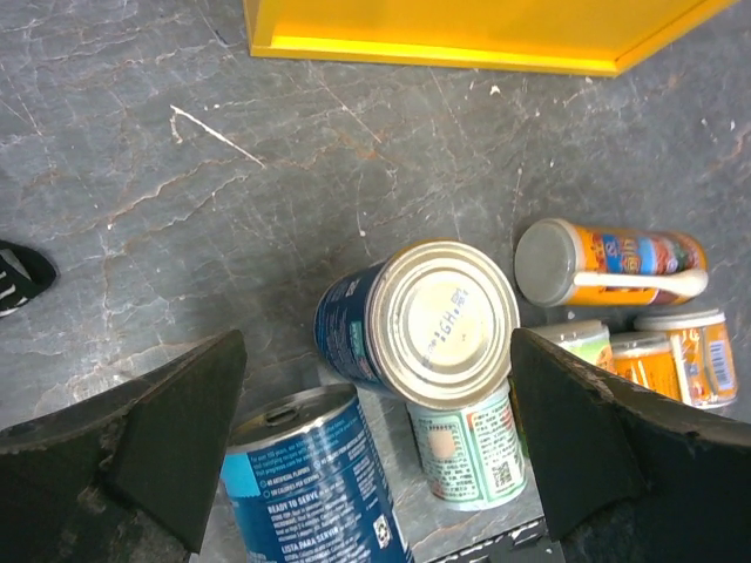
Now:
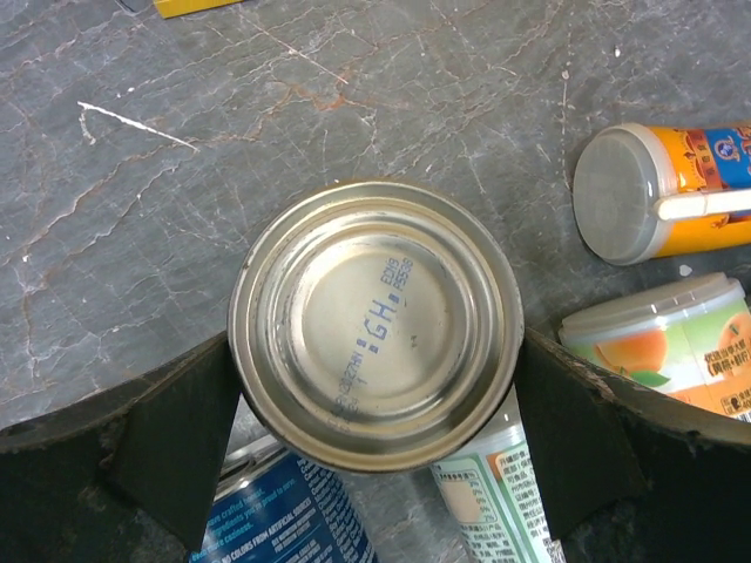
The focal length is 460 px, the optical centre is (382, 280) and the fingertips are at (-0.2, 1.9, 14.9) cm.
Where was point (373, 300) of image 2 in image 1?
[445, 311]
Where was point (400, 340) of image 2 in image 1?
[457, 336]
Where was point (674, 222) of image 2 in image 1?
[579, 286]
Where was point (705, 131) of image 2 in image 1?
[602, 235]
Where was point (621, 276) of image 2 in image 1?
[535, 312]
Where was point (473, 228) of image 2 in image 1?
[500, 278]
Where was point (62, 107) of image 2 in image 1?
[157, 106]
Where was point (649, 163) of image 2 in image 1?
[572, 249]
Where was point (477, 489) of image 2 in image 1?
[456, 435]
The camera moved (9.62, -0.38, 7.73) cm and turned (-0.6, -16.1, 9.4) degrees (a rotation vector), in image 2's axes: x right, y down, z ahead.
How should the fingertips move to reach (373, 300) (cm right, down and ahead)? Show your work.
Same point in image 1: (445, 311)
Lens distortion: small
Without the rotation = (445, 311) rotated by (0.6, 16.1, -9.4) degrees = (590, 286)
Disparity in x = 590 - 373 = 217 px
Pixels from centre = 590 - 382 = 208 px
Depth = (focal length * move right - pixels from centre * move ahead) / disparity = (460 * 9.62 - 208 * 7.73) / 217 = (4425.2 - 1607.84) / 217 = 2817.36 / 217 = 13.0 cm
Right of the camera = (x - centre x) * depth / focal length = (373 - 382) * 13.0 / 460 = -0.3 cm
Down from the camera = (y - centre y) * depth / focal length = (300 - 280) * 13.0 / 460 = 0.6 cm
From the fingertips = (right, down, depth) - fingertips = (-0.3, 0.6, 13.0) - (-0.2, 1.9, 14.9) = (-0.1, -1.3, -1.9) cm
If I closed now, would that point be between the fingertips? no
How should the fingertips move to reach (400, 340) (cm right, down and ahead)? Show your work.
Same point in image 1: (457, 336)
Lens distortion: small
Without the rotation = (457, 336) rotated by (0.6, 16.1, -9.4) degrees = (608, 311)
Disparity in x = 608 - 400 = 208 px
Pixels from centre = 608 - 382 = 226 px
Depth = (focal length * move right - pixels from centre * move ahead) / disparity = (460 * 9.62 - 226 * 7.73) / 208 = (4425.2 - 1746.98) / 208 = 2678.22 / 208 = 12.9 cm
Right of the camera = (x - centre x) * depth / focal length = (400 - 382) * 12.9 / 460 = 0.5 cm
Down from the camera = (y - centre y) * depth / focal length = (340 - 280) * 12.9 / 460 = 1.7 cm
From the fingertips = (right, down, depth) - fingertips = (0.5, 1.7, 12.9) - (-0.2, 1.9, 14.9) = (0.7, -0.2, -2.0) cm
If I closed now, would that point be between the fingertips? maybe
